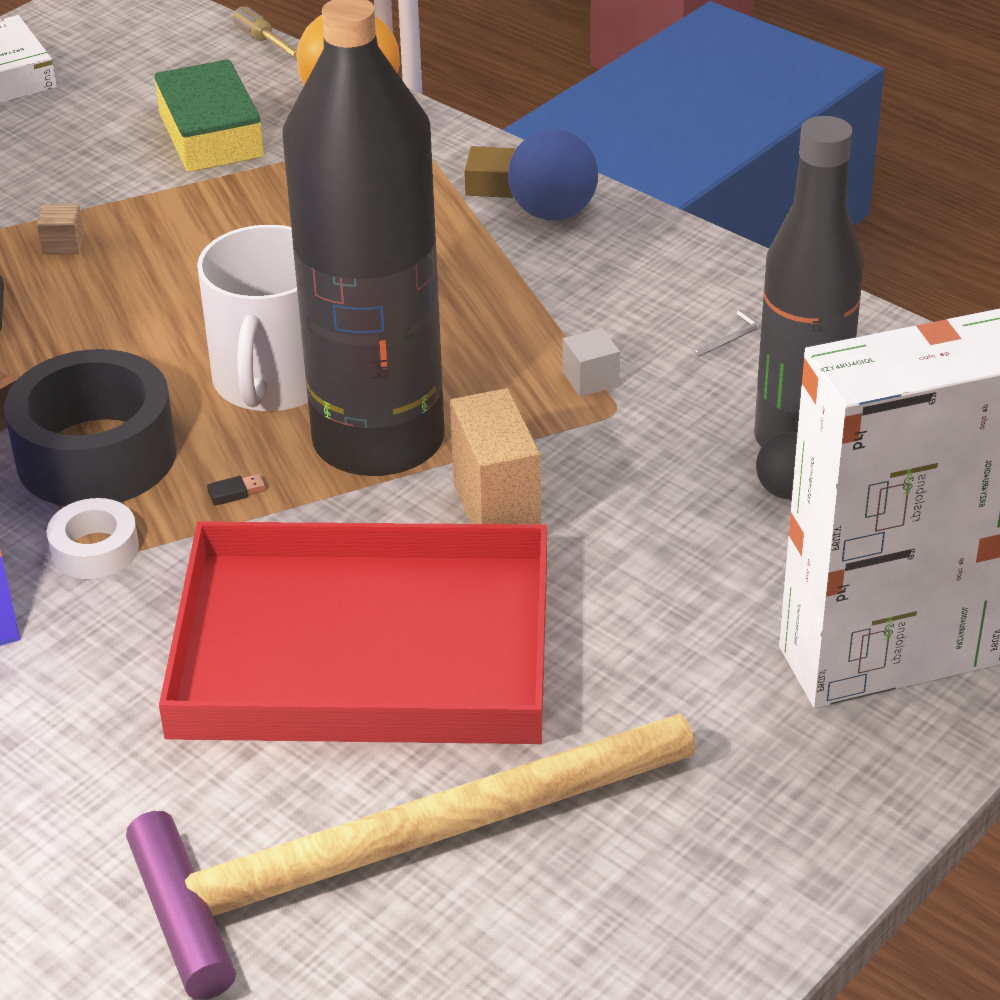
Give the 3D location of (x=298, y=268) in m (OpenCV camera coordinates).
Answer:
(-0.123, -0.142, 1.366)

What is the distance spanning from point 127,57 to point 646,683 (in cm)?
83.6

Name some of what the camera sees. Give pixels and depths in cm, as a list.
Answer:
- box (495, 460): 134.1 cm
- block (591, 362): 148.5 cm

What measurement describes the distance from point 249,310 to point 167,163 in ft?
1.10

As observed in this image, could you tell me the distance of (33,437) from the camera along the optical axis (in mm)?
1402

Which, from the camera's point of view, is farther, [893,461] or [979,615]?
[979,615]

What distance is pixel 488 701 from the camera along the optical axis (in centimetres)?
128.3

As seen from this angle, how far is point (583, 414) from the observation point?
58.47 inches

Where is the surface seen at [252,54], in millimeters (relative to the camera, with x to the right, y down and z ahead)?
(-206, -371, 1858)

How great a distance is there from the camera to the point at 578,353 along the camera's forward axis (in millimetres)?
1488

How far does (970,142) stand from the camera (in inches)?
137.19

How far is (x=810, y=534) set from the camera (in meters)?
1.22

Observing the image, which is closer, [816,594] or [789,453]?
[816,594]

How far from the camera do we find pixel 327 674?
4.270ft

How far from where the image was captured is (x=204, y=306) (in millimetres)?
1469

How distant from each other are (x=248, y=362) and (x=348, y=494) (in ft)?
0.35

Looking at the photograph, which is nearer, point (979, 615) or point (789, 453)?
point (979, 615)

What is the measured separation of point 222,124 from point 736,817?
752mm
